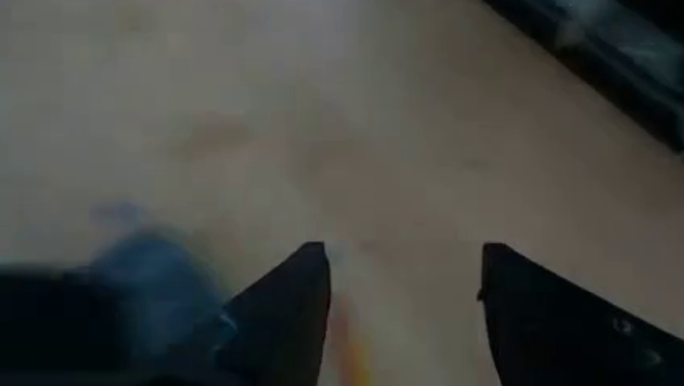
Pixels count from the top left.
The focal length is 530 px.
Question: Would the surface at x=25, y=320 be farther from the viewpoint than the surface at x=60, y=138? Reply YES or NO.
Answer: NO.

Question: Would the surface at x=286, y=85 be farther from the viewpoint than the surface at x=389, y=245? Reply YES or NO.
Answer: YES.

Question: Would the surface at x=550, y=291 be farther from the viewpoint than the surface at x=521, y=102? Reply YES or NO.
Answer: NO.

Question: So is the surface at x=650, y=223 further from the camera than 20 centimetres, would you say? Reply YES or NO.
Answer: YES.

